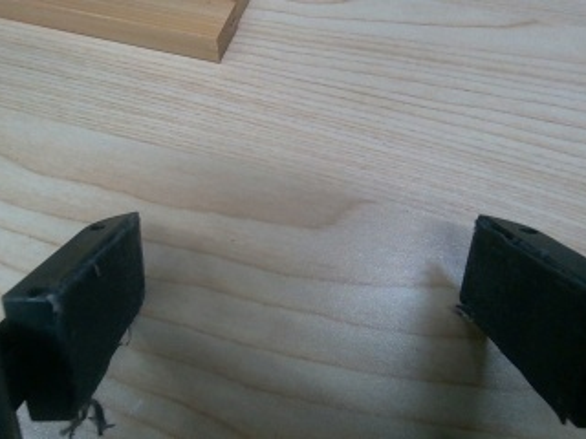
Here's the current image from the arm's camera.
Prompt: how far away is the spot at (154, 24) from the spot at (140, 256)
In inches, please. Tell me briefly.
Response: Just about 3.6in.

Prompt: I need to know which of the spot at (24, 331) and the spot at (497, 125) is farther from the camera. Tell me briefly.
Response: I think the spot at (497, 125).

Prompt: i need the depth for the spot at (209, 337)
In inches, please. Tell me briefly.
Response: Around 3.8in.

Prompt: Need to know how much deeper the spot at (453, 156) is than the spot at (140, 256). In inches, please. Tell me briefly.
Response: It's 1.6in deeper.

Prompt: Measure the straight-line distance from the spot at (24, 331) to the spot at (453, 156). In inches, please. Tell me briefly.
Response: They're about 4.7in apart.

